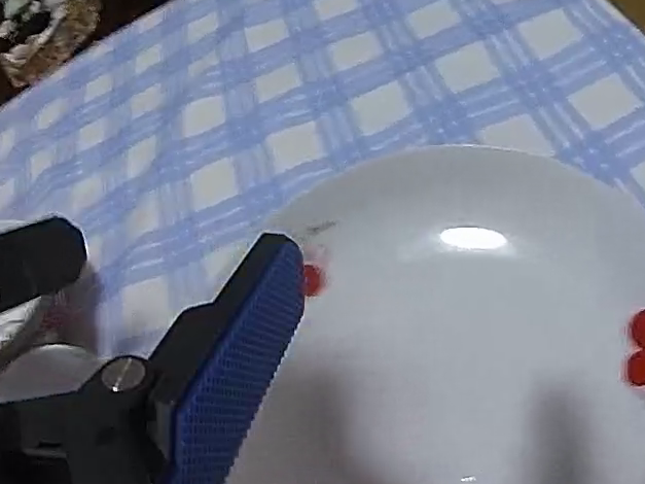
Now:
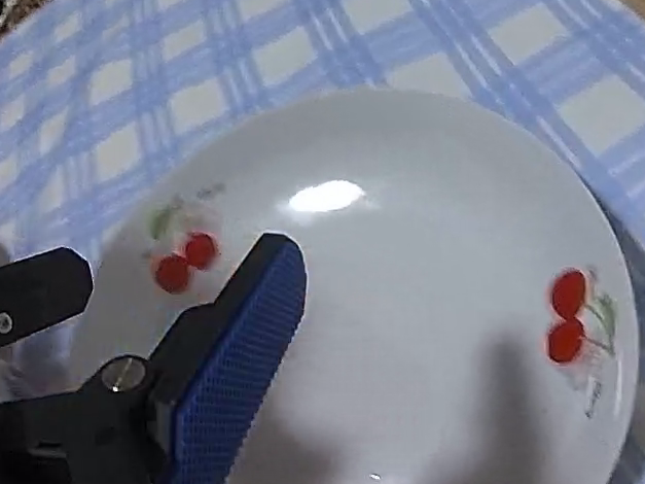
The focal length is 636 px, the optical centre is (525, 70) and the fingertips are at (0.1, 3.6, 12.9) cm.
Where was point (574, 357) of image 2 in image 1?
out of view
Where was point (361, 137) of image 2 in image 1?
[462, 187]
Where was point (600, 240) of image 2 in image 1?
out of view
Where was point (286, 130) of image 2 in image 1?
[394, 178]
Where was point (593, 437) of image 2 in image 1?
out of view
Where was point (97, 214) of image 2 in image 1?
[193, 240]
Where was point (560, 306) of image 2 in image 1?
[638, 339]
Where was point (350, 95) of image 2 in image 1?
[447, 149]
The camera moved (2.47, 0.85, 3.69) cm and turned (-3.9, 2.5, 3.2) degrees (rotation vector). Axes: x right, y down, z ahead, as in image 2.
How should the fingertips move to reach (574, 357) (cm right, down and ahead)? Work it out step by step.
In image 1: out of view, so can't triangulate
Depth ≈ 16.6 cm
Right of the camera ≈ 1.4 cm
Down from the camera ≈ 8.1 cm
From the fingertips = (right, down, depth) - fingertips = (1.4, 8.1, 16.6) - (0.1, 3.6, 12.9) = (1.3, 4.5, 3.7) cm
Between the fingers? no
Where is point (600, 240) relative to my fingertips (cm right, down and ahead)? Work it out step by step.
In image 1: out of view, so can't triangulate
Depth ≈ 17.5 cm
Right of the camera = (x - centre x) * depth / focal length = (600 - 525) * 17.5 / 636 = 2.1 cm
Down from the camera = (y - centre y) * depth / focal length = (240 - 70) * 17.5 / 636 = 4.7 cm
From the fingertips = (right, down, depth) - fingertips = (2.1, 4.7, 17.5) - (0.1, 3.6, 12.9) = (2.0, 1.1, 4.6) cm
Between the fingers? no
